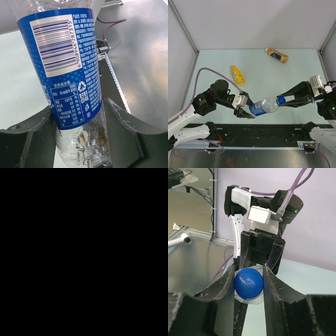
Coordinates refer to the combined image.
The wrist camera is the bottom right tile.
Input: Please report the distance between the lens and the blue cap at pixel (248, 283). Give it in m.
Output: ~0.131 metres
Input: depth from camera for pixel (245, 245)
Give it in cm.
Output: ~30.3 centimetres
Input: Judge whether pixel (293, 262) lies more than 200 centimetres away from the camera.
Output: No
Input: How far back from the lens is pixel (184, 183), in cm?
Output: ~58.9 centimetres
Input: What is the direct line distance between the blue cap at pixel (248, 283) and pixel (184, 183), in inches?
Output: ~25.0 inches
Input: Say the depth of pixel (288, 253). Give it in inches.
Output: ~37.5 inches
